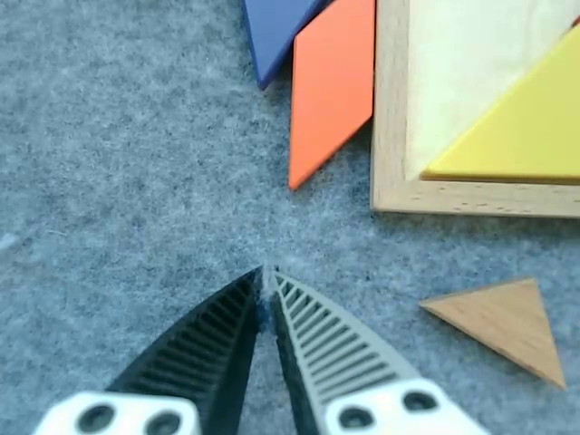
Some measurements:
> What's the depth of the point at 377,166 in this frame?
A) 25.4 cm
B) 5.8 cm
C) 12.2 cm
C
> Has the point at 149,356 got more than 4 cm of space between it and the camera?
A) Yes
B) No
A
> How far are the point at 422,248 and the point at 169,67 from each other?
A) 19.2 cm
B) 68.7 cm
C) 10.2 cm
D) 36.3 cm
C
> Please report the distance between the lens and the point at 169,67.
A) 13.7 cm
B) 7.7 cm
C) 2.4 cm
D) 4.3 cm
A
